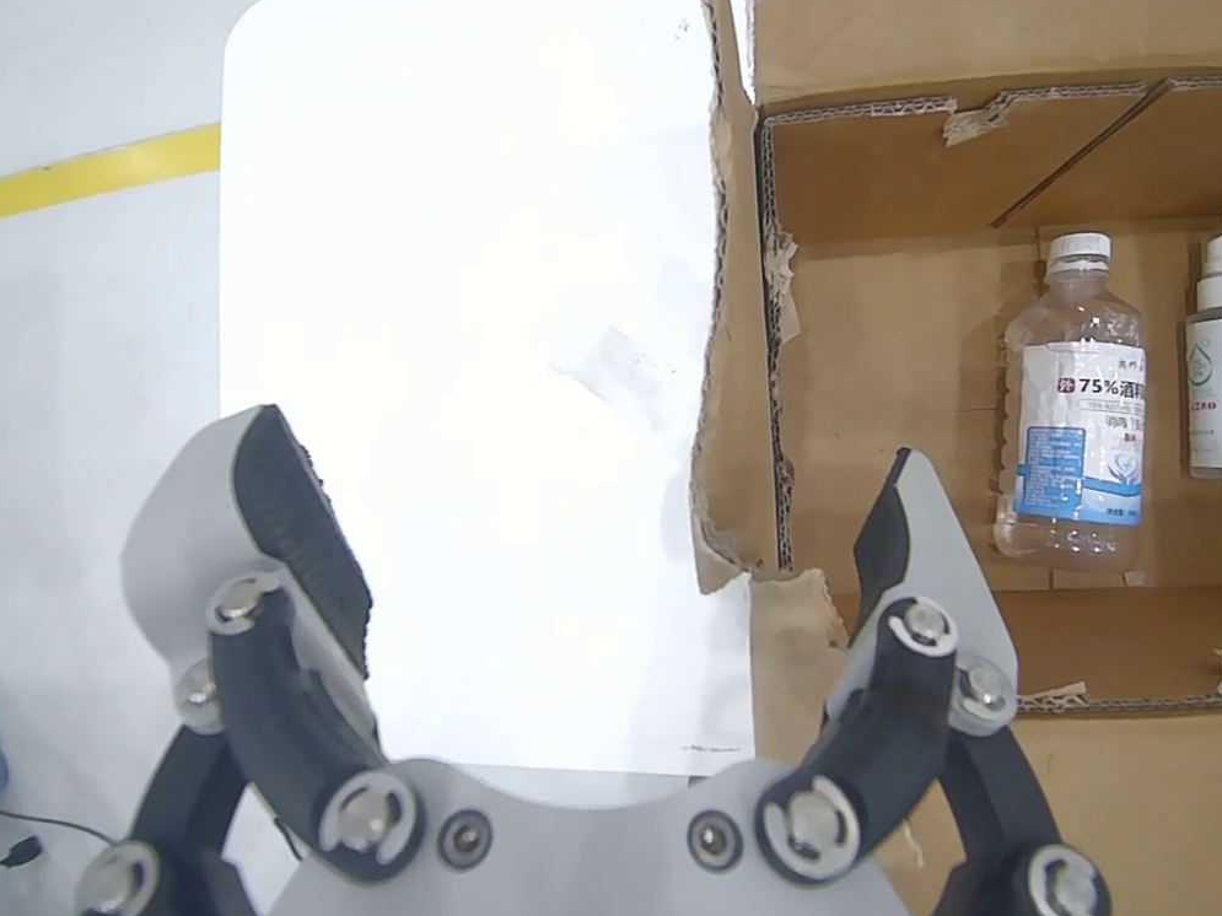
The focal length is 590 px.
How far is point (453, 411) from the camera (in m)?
0.414
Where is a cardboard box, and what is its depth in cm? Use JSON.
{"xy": [1024, 16], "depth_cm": 20.2}
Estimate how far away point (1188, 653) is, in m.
0.229
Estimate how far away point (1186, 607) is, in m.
0.286
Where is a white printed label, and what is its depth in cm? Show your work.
Position in the image: (1085, 394)
Opposite edges: (1076, 518), (1087, 342)
Size in the image = sqrt((1087 - 1076)^2 + (518 - 342)^2) = 176 px
True size: about 9.1 cm
Depth = focal length * true size / size in the image = 590 * 9.1 / 176 = 30.5 cm
